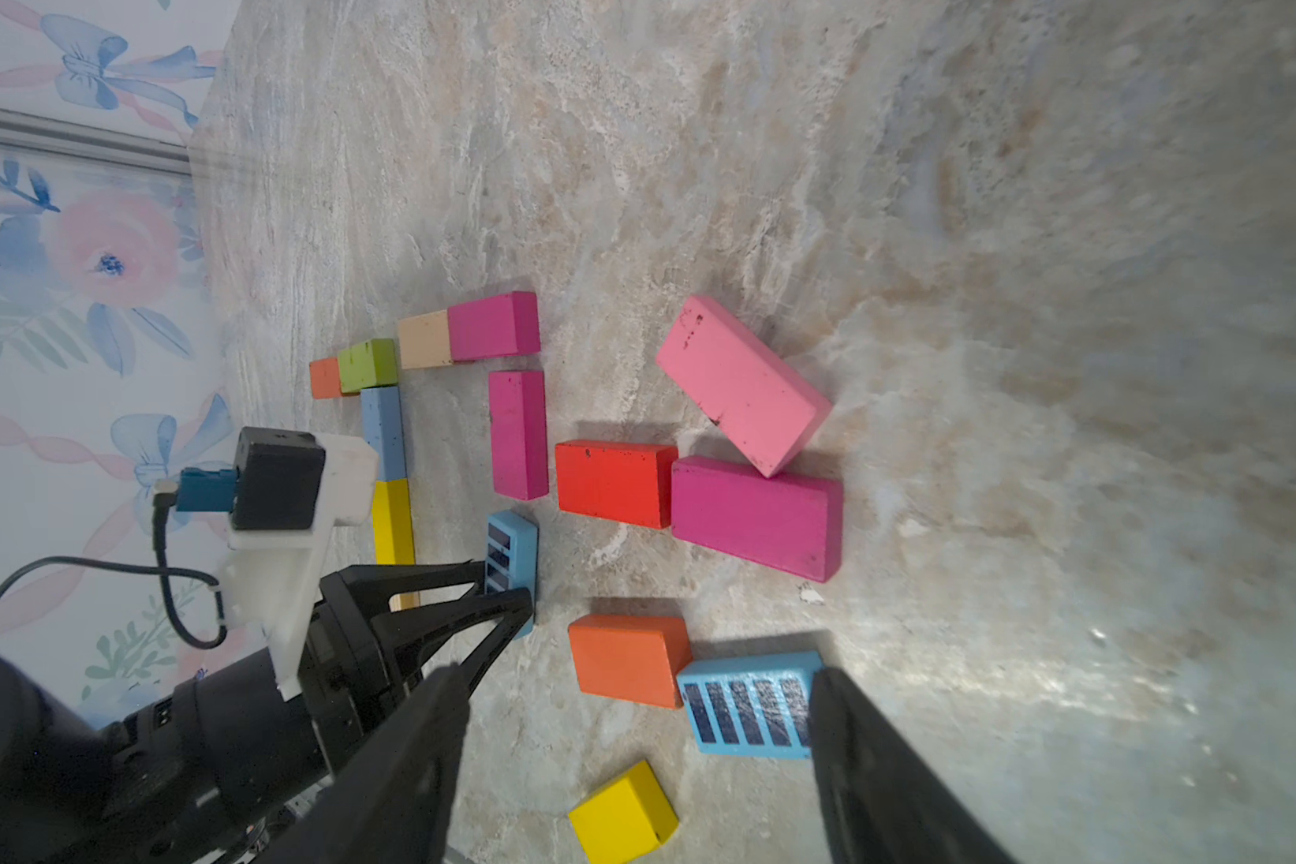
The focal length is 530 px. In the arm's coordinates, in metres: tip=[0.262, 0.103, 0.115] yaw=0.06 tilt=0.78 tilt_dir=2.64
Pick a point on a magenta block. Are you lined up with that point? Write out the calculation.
Magenta block: at (771, 521)
Where the gripper would land if it went straight down: (854, 540)
Gap right in the picture ~ -0.024 m
Gap up in the picture ~ 0.003 m
Picture right, in the arm's axes = (cos(yaw), sin(yaw)) = (cos(0.06), sin(0.06)) = (0.998, 0.060)
Picture up, in the arm's axes = (-sin(yaw), cos(yaw)) = (-0.060, 0.998)
Move = gap right * picture right + gap up * picture up = -0.024 * (0.998, 0.060) + 0.003 * (-0.060, 0.998) = (-0.024, 0.002) m
New position = tip + move = (0.262, 0.103) + (-0.024, 0.002) = (0.238, 0.105) m
Distance to move = sqrt((-0.024)**2 + 0.002**2) = 0.024 m
Lined up (within 0.02 m)? 0.024 >= 0.02, so no
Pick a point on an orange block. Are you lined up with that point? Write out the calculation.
Orange block: at (629, 649)
Where the gripper would land if it went straight down: (854, 540)
Gap right in the picture ~ -0.090 m
Gap up in the picture ~ -0.063 m
Picture right, in the arm's axes = (cos(yaw), sin(yaw)) = (cos(0.06), sin(0.06)) = (0.998, 0.060)
Picture up, in the arm's axes = (-sin(yaw), cos(yaw)) = (-0.060, 0.998)
Move = gap right * picture right + gap up * picture up = -0.090 * (0.998, 0.060) + (-0.063) * (-0.060, 0.998) = (-0.086, -0.068) m
New position = tip + move = (0.262, 0.103) + (-0.086, -0.068) = (0.176, 0.035) m
Distance to move = sqrt((-0.086)**2 + (-0.068)**2) = 0.110 m
Lined up (within 0.02 m)? 0.110 >= 0.02, so no
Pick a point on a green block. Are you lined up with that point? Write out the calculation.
Green block: at (366, 364)
Where the gripper would land if it went straight down: (854, 540)
Gap right in the picture ~ -0.329 m
Gap up in the picture ~ 0.048 m
Picture right, in the arm's axes = (cos(yaw), sin(yaw)) = (cos(0.06), sin(0.06)) = (0.998, 0.060)
Picture up, in the arm's axes = (-sin(yaw), cos(yaw)) = (-0.060, 0.998)
Move = gap right * picture right + gap up * picture up = -0.329 * (0.998, 0.060) + 0.048 * (-0.060, 0.998) = (-0.331, 0.028) m
New position = tip + move = (0.262, 0.103) + (-0.331, 0.028) = (-0.069, 0.131) m
Distance to move = sqrt((-0.331)**2 + 0.028**2) = 0.332 m
Lined up (within 0.02 m)? 0.332 >= 0.02, so no
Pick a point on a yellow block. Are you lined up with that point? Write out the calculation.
Yellow block: at (624, 820)
Where the gripper would land if it went straight down: (854, 540)
Gap right in the picture ~ -0.095 m
Gap up in the picture ~ -0.142 m
Picture right, in the arm's axes = (cos(yaw), sin(yaw)) = (cos(0.06), sin(0.06)) = (0.998, 0.060)
Picture up, in the arm's axes = (-sin(yaw), cos(yaw)) = (-0.060, 0.998)
Move = gap right * picture right + gap up * picture up = -0.095 * (0.998, 0.060) + (-0.142) * (-0.060, 0.998) = (-0.086, -0.147) m
New position = tip + move = (0.262, 0.103) + (-0.086, -0.147) = (0.176, -0.044) m
Distance to move = sqrt((-0.086)**2 + (-0.147)**2) = 0.170 m
Lined up (within 0.02 m)? 0.170 >= 0.02, so no
